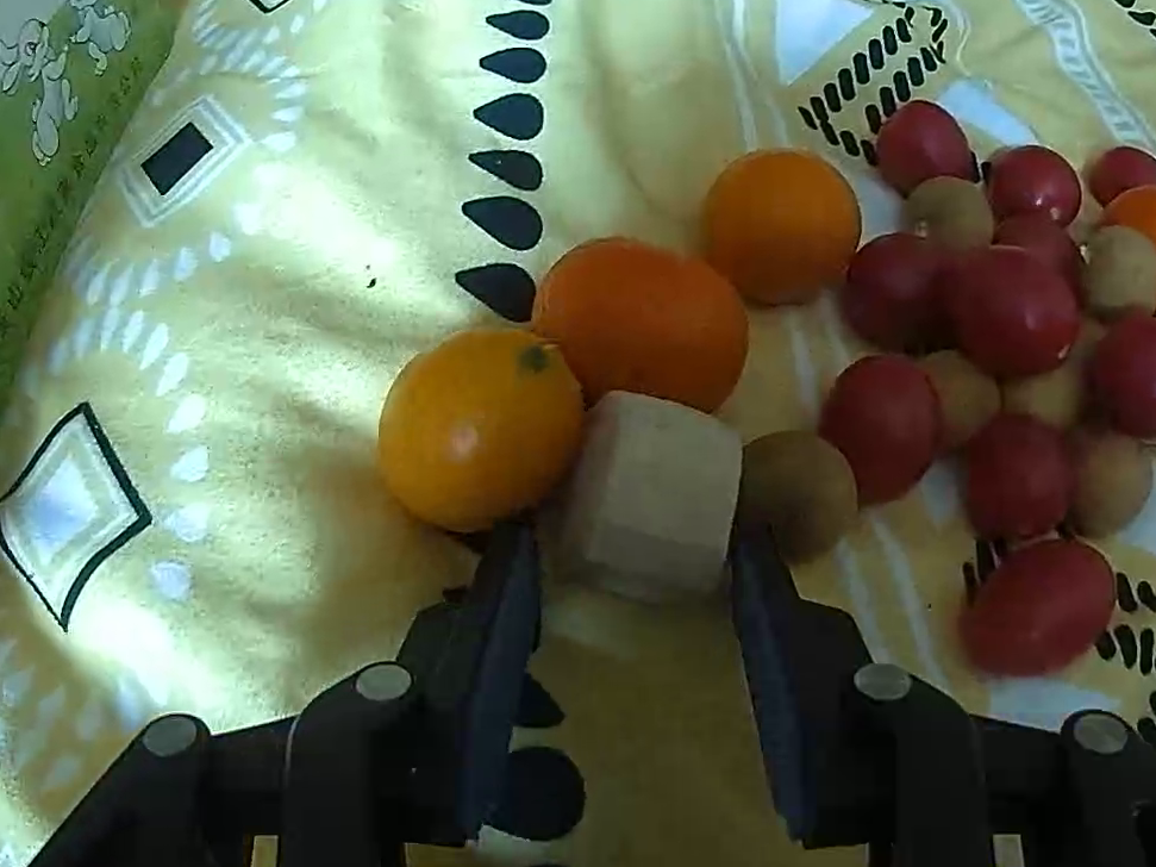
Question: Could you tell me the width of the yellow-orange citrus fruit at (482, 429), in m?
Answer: about 0.035 m

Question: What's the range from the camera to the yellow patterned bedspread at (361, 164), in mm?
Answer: about 160 mm

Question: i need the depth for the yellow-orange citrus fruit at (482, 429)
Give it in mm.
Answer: about 106 mm

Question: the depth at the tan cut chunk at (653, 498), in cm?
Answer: about 10.8 cm

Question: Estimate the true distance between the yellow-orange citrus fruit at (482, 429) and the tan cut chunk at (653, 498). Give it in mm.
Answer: about 27 mm

